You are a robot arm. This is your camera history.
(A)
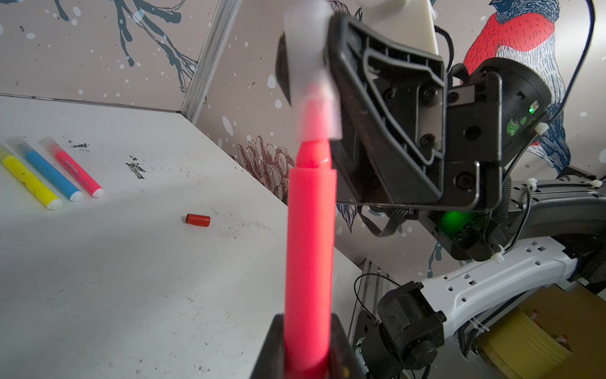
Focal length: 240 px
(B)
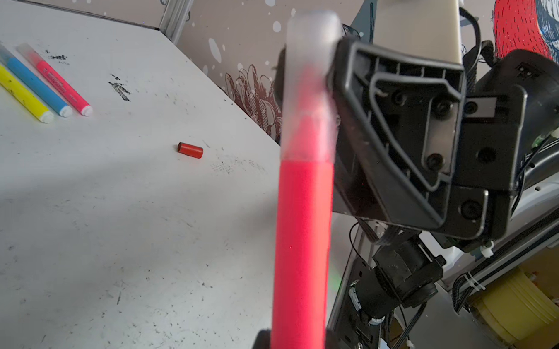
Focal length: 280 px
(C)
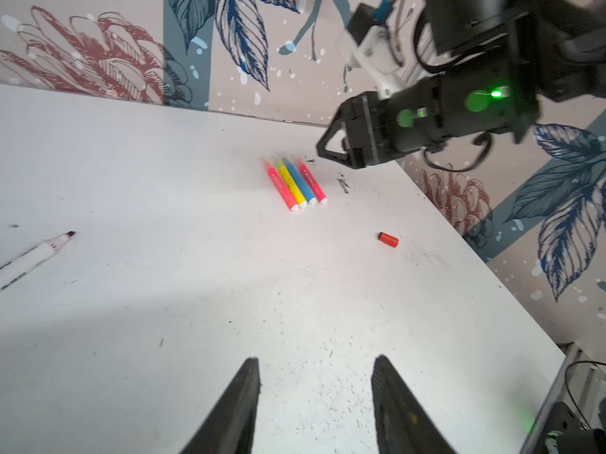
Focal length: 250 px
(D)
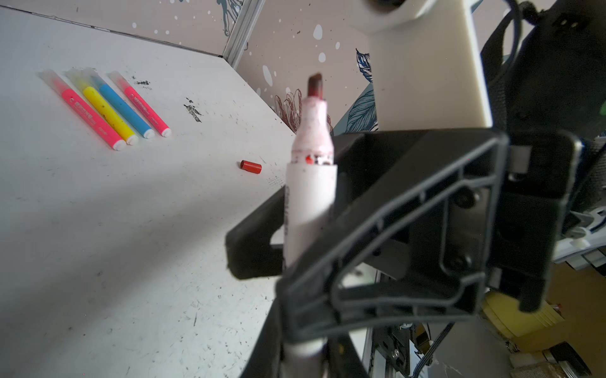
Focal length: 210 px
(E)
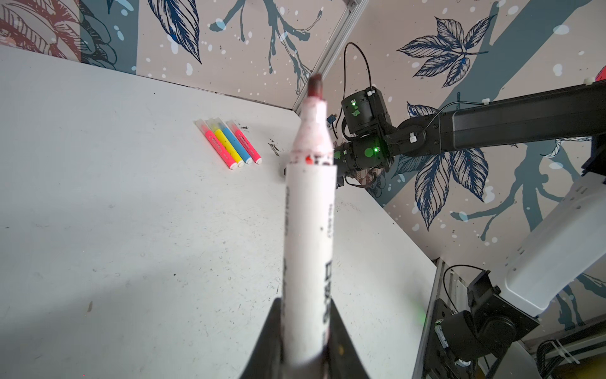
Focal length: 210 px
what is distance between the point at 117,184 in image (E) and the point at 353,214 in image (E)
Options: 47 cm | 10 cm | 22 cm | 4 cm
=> 47 cm
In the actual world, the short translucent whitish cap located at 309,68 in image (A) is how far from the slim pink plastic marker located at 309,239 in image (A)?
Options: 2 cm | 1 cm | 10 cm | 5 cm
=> 5 cm
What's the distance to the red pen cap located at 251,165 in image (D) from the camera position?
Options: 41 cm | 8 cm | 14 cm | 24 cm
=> 41 cm
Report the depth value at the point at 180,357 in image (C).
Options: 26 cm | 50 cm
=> 26 cm
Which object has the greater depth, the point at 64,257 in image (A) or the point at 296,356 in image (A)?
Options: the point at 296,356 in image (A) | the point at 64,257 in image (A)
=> the point at 64,257 in image (A)
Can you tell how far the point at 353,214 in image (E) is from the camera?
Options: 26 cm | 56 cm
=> 56 cm
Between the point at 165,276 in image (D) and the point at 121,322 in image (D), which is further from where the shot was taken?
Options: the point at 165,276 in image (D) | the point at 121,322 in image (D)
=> the point at 165,276 in image (D)
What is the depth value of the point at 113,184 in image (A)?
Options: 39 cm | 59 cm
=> 39 cm
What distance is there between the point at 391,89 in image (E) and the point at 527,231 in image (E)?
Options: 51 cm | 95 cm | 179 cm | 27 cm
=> 51 cm
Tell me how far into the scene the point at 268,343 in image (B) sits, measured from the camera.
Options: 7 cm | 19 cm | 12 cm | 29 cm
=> 7 cm
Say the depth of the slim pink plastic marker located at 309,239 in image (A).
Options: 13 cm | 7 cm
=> 7 cm
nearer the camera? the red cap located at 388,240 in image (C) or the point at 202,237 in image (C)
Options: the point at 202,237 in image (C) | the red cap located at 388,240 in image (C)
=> the point at 202,237 in image (C)
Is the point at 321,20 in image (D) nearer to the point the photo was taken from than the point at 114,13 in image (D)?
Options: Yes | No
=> No
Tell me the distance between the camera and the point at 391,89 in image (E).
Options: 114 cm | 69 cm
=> 69 cm
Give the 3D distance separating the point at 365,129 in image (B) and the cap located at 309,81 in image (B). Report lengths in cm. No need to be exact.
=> 2 cm
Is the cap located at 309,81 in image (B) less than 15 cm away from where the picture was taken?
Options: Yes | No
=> Yes
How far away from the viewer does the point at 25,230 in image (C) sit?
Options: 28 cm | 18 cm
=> 28 cm
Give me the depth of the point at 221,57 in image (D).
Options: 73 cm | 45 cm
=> 73 cm
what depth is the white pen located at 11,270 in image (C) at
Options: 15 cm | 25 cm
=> 25 cm
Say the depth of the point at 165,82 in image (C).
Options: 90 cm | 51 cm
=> 51 cm
